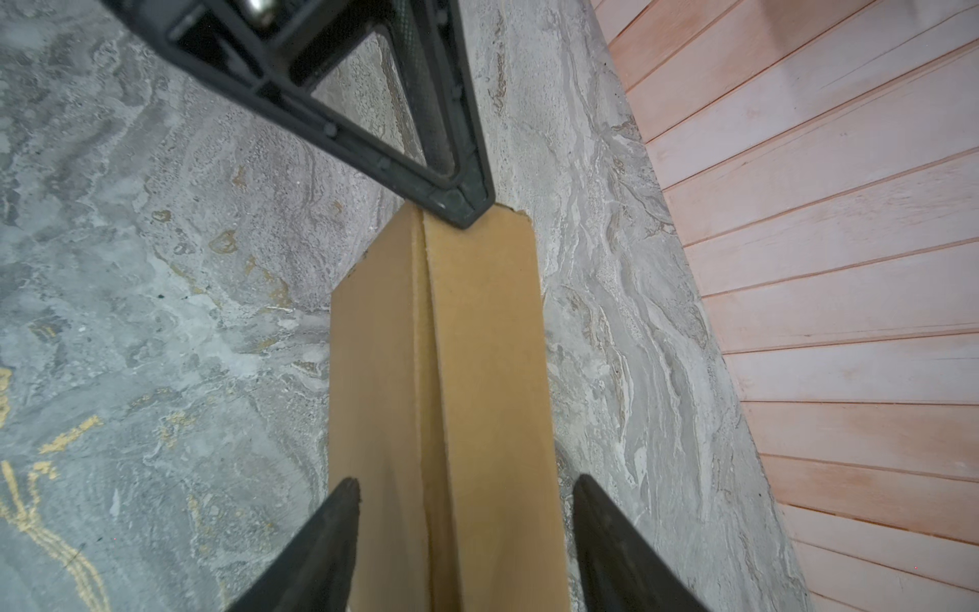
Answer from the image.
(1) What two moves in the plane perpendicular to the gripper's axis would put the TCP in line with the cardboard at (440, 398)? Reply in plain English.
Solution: Just 9 mm left and 21 mm up.
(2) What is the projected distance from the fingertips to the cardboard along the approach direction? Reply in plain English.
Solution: About 13 mm.
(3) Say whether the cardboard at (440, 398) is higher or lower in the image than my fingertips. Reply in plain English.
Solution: The cardboard at (440, 398) is higher in the image.
